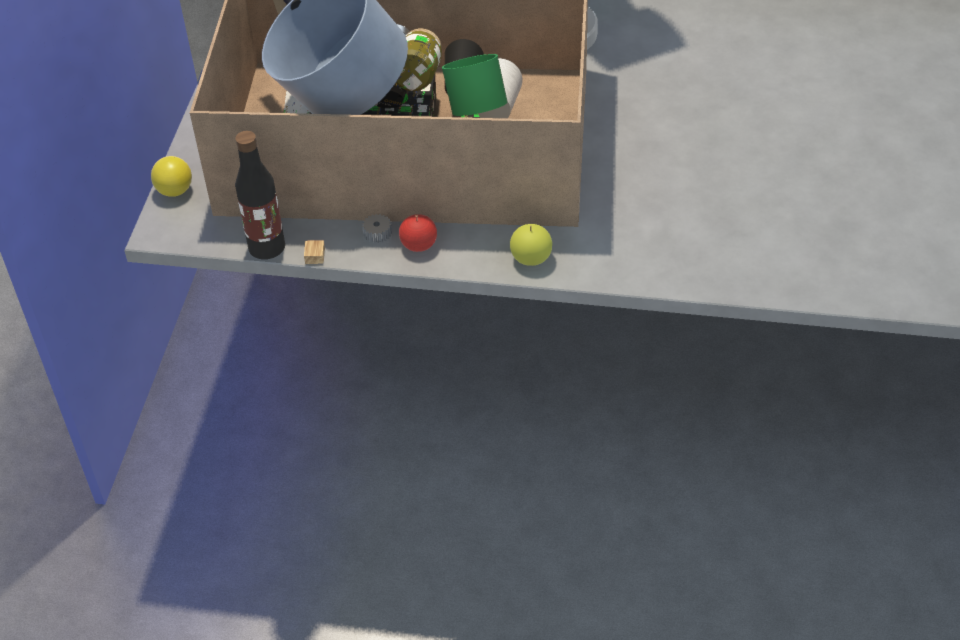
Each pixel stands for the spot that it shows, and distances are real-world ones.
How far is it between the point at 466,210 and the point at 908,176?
28.83 inches

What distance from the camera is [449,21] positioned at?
2.68 meters

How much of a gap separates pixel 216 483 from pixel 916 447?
4.588 feet

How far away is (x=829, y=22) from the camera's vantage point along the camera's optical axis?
2809 mm

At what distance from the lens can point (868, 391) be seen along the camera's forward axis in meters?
3.16

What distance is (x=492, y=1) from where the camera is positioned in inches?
103.99

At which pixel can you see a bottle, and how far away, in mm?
(258, 201), 2357 mm

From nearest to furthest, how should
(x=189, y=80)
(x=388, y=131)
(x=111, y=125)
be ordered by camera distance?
(x=388, y=131) < (x=111, y=125) < (x=189, y=80)

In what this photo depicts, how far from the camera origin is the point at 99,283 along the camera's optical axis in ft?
9.51

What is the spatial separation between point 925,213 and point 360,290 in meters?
1.36

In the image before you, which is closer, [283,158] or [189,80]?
[283,158]

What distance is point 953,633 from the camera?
9.116ft

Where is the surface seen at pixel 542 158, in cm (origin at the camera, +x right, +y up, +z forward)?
(9.7, 25.0, 237.2)

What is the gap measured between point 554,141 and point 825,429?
1075 mm

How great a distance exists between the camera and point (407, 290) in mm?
3398

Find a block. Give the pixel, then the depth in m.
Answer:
(314, 252), 2.431 m

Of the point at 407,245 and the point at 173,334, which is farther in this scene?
the point at 173,334

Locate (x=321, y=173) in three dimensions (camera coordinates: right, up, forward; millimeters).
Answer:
(-251, 232, 2432)

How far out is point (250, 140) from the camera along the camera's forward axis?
2.29 metres
